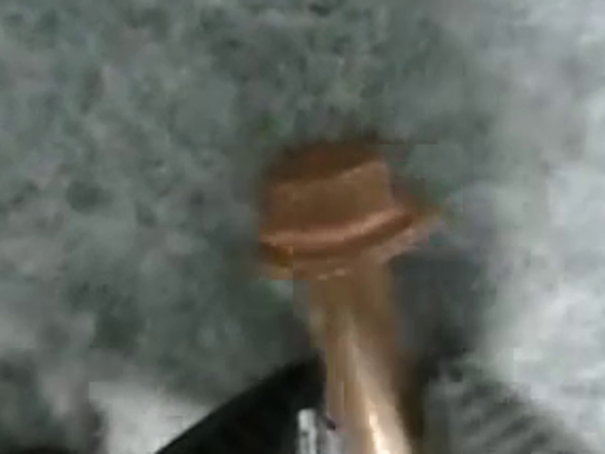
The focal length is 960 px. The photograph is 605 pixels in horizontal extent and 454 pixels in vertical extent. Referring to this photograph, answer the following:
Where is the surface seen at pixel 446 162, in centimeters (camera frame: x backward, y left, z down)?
(-11.5, -1.7, -0.8)

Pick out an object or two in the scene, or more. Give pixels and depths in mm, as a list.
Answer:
- bolt (344, 312): 111 mm

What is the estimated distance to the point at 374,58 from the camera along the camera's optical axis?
0.11m

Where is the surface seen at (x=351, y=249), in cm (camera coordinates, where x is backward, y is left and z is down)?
(-10.8, -0.6, 0.3)

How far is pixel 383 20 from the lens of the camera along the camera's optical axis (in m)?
0.11

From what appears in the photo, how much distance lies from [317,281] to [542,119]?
34 mm

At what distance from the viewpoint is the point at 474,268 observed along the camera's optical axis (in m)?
0.12

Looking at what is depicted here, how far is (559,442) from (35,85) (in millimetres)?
70

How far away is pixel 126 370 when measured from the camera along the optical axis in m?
0.12

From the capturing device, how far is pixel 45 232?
11.4 centimetres

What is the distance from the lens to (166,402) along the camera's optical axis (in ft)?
0.39

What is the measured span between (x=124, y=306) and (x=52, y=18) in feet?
0.11

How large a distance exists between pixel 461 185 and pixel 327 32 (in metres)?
0.02

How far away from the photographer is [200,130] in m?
0.11

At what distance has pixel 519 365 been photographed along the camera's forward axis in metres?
0.12
